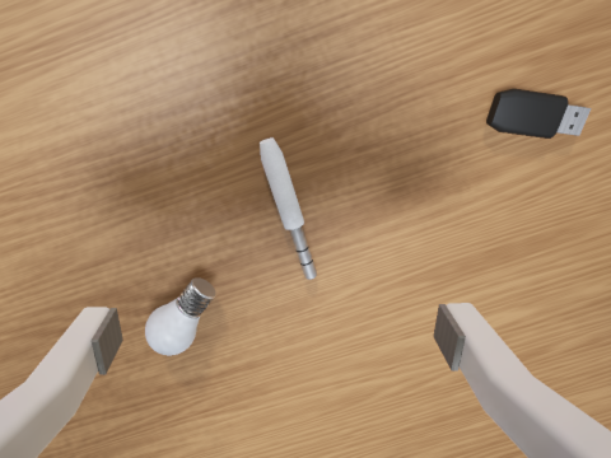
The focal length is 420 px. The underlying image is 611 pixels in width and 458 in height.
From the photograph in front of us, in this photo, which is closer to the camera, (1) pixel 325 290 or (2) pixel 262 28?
(2) pixel 262 28

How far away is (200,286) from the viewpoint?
0.192 metres

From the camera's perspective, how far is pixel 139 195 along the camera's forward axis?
18.5 cm

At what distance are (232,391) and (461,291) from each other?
0.139 metres

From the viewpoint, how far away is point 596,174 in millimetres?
211

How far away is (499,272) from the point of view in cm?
22.8

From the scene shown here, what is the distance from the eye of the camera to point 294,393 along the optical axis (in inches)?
9.66

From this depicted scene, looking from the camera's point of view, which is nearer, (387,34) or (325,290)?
(387,34)

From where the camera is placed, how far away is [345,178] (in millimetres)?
195

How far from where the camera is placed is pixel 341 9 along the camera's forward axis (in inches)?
6.52

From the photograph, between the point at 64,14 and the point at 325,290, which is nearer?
the point at 64,14

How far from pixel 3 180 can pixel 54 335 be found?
84 millimetres

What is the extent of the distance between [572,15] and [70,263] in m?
0.244

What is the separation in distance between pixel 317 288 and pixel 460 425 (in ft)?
0.467

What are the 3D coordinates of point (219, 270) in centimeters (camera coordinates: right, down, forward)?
(-4.3, 2.1, 20.6)

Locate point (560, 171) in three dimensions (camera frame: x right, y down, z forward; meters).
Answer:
(0.120, -0.027, 0.208)

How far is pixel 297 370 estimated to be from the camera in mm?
239
